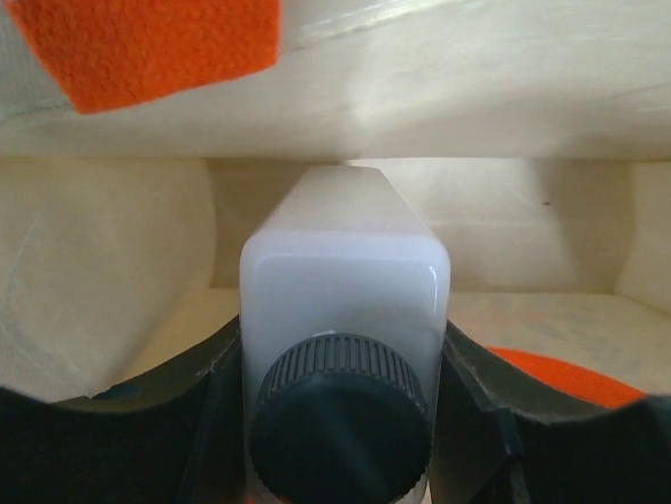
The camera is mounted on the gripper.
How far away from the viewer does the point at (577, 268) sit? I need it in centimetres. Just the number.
32.6
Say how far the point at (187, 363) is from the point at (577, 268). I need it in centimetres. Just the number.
31.5
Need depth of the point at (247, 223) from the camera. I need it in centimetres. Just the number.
30.6
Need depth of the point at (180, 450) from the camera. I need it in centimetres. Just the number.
6.7
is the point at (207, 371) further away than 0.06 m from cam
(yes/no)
Yes.
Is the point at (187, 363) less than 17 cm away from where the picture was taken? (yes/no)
Yes.
